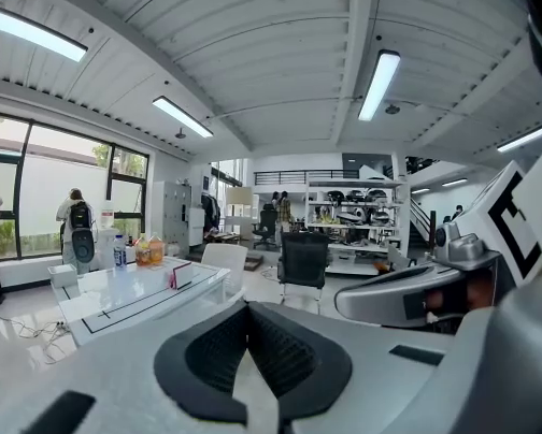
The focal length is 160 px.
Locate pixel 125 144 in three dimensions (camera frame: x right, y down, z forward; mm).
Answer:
(-2974, -1578, 2419)

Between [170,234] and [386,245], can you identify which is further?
[170,234]

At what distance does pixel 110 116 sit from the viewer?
5.866 feet

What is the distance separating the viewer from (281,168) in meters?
5.11

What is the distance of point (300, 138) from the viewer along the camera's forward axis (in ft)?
11.46

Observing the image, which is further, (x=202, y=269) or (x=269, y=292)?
(x=269, y=292)

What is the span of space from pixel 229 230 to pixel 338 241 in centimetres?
367.1

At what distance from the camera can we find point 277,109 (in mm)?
2436

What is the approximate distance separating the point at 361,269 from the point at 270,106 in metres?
3.32

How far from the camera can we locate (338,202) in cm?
292.4

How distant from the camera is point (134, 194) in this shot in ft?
9.63

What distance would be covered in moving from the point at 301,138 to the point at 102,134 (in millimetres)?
4082

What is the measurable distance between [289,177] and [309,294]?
11.957ft

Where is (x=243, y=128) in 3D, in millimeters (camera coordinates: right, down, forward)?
(-512, -1807, 3031)

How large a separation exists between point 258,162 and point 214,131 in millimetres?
2367

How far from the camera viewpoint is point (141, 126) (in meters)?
2.38

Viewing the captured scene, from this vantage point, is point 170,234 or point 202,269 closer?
point 202,269

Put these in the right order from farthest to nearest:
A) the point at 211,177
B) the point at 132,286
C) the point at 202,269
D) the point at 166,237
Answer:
the point at 211,177 > the point at 166,237 > the point at 202,269 > the point at 132,286

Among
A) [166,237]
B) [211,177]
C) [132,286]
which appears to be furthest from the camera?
[211,177]

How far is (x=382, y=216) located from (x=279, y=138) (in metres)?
2.66

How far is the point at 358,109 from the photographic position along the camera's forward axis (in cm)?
225.6

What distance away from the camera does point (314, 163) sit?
16.319 ft

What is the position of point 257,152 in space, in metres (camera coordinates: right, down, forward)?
(-0.300, -1.592, 3.811)
